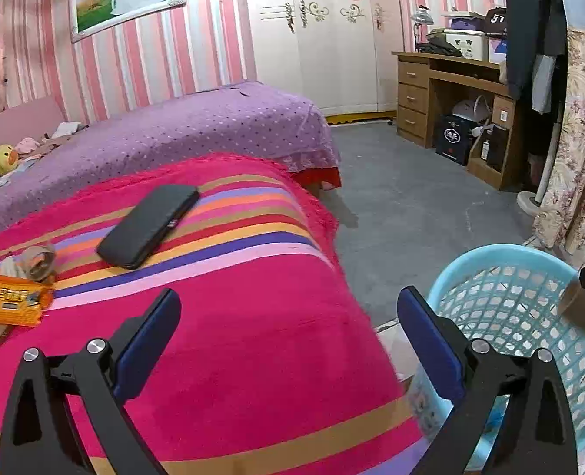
### Who's farther from the camera here, the purple dotted cover at pixel [201, 131] or pixel [137, 423]?
purple dotted cover at pixel [201, 131]

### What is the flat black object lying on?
The striped bed cover

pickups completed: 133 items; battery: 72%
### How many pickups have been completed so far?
133 items

### What's the distance from my viewpoint to the pink striped blanket at pixel [222, 331] (cm)? No need to be exact. Digits only.
19

### What distance is pixel [350, 183] from the camera at (cm)? No need to be exact. Digits only.
144

### Could you estimate how far pixel [179, 395] is from the camera (cm)? No need to be exact. Digits only.
15

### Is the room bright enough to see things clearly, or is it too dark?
Bright enough to see clearly

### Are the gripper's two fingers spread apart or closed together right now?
Spread apart, open

